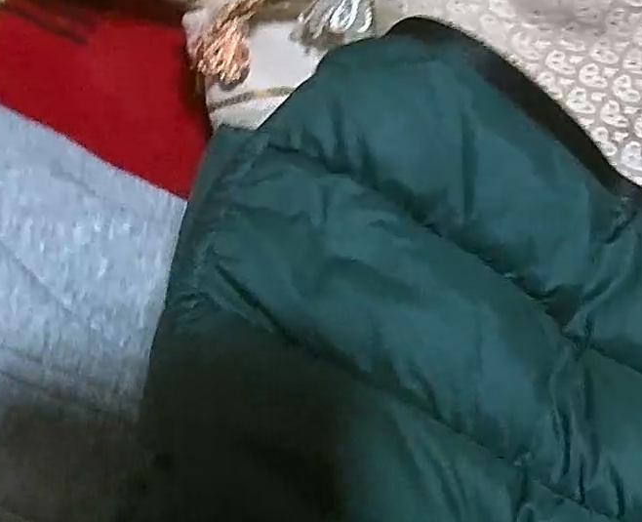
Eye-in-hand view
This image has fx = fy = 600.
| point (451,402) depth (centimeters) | 10.6 |
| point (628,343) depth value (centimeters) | 13.2 |
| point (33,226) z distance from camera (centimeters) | 15.7 |
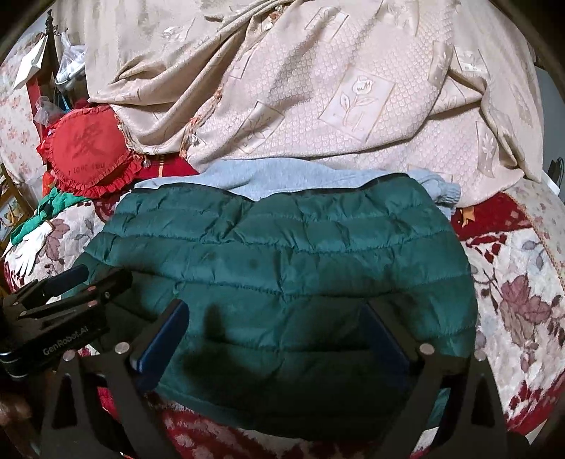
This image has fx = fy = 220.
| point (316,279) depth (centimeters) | 15.6 |
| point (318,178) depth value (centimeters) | 38.6 |
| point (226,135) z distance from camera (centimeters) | 42.9 |
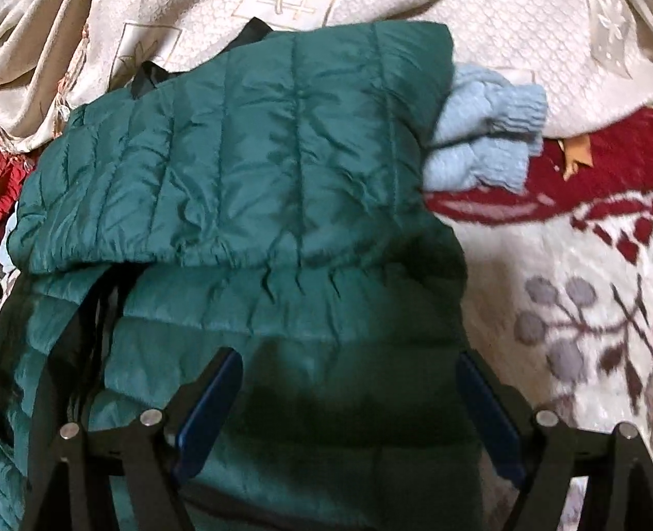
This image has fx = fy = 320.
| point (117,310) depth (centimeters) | 16.8 |
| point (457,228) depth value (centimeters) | 20.2 |
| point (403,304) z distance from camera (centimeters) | 14.3 |
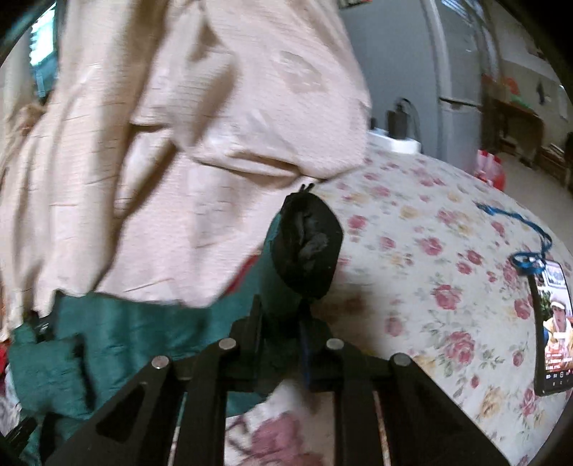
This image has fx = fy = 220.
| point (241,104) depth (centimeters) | 32.3 |
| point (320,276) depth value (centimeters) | 9.4 |
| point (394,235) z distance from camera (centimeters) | 23.3 |
